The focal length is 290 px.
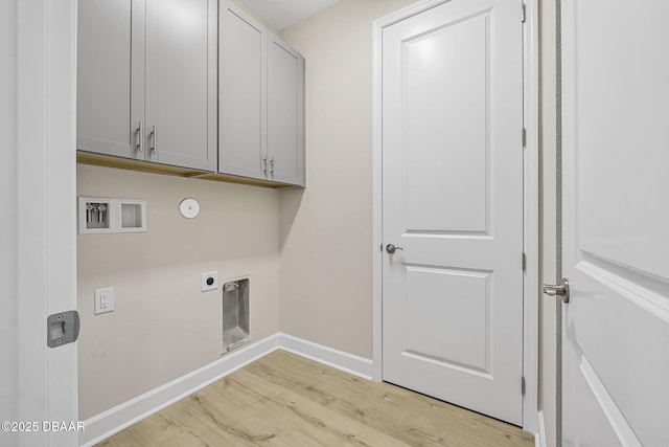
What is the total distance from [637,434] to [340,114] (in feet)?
6.89

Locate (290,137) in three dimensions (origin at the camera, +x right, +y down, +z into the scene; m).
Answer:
(-0.34, -0.65, 2.18)

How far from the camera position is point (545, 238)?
4.48 feet

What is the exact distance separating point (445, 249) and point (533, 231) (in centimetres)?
45

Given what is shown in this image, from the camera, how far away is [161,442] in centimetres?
141

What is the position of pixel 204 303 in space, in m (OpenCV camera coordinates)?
(-0.88, 0.54, 1.95)

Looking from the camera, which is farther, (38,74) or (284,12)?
(284,12)

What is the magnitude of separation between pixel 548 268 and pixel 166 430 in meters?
2.02

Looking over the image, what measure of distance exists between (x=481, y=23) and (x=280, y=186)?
170 cm

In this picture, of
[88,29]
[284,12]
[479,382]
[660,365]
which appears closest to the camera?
[660,365]

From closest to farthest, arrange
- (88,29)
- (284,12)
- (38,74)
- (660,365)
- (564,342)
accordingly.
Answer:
(660,365) < (38,74) < (564,342) < (88,29) < (284,12)

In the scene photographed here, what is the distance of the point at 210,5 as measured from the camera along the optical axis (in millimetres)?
1607

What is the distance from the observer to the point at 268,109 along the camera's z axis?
1.99 m

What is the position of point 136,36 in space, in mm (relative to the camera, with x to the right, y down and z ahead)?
(-899, -849, 1310)

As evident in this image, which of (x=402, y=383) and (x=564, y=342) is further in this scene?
(x=402, y=383)

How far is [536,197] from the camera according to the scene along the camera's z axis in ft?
4.82

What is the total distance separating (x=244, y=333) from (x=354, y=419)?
1.05 meters

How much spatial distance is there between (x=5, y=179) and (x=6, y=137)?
80mm

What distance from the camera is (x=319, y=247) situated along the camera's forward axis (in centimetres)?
226

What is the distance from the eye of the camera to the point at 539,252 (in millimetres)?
1472

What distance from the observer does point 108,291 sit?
1477mm

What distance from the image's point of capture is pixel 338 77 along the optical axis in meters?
2.15

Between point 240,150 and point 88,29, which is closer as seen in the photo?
point 88,29
